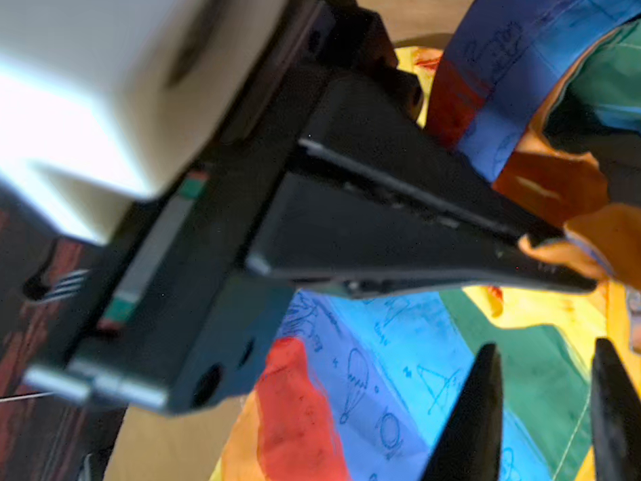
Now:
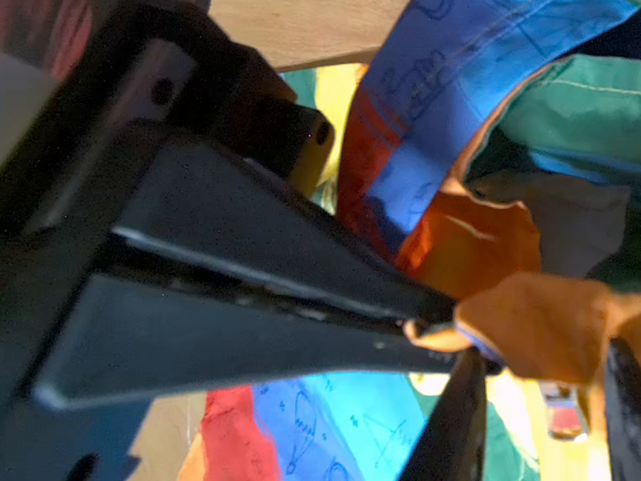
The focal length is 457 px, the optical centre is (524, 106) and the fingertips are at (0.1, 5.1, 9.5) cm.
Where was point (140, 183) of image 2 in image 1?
[317, 106]
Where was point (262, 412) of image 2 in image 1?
[316, 369]
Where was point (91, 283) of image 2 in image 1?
[285, 180]
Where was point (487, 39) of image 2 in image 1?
[559, 11]
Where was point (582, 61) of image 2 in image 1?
out of view
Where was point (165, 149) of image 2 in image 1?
[333, 81]
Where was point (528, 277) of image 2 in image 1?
[623, 207]
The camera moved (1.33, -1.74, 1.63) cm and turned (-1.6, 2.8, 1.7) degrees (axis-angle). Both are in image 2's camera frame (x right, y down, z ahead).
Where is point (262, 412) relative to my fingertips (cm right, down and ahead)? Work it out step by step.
In image 1: (316, 369)
Lens distortion: small
Without the rotation = (316, 369) rotated by (1.6, -2.8, -1.7) degrees = (300, 365)
Parallax in y = 365 - 412 = -47 px
Pixels from centre = 365 - 106 = 259 px
Depth = (focal length × move down - pixels from centre × move ahead) / parallax = (457 × (-1.74) - 259 × 1.63) / (-47) = (-795.18 - 422.17) / (-47) = -1217.35 / (-47) = 25.9 cm
Right of the camera ≈ -14.9 cm
Down from the camera ≈ 16.2 cm
Offset = (right, down, depth) - fingertips = (-14.9, 16.2, 25.9) - (0.1, 5.1, 9.5) = (-15.0, 11.1, 16.4) cm
Would closing now pinch that exact spot? no
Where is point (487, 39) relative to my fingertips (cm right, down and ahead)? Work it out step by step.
In image 1: (559, 11)
Lens distortion: small
Without the rotation = (559, 11) rotated by (1.6, -2.8, -1.7) degrees = (534, -3)
Parallax in x = 534 - 487 = 47 px
Pixels from centre = 534 - 524 = 10 px
Depth = (focal length × move right - pixels from centre × move ahead) / parallax = (457 × 1.33 - 10 × 1.63) / 47 = (607.81 - 16.3) / 47 = 591.51 / 47 = 12.6 cm
Right of the camera = (x - centre x) × depth / focal length = (487 - 524) × 12.6 / 457 = -1.0 cm
Down from the camera = (y - centre y) × depth / focal length = (39 - 106) × 12.6 / 457 = -1.8 cm
Offset = (right, down, depth) - fingertips = (-1.0, -1.8, 12.6) - (0.1, 5.1, 9.5) = (-1.1, -6.9, 3.1) cm
Would closing now pinch that exact spot? no
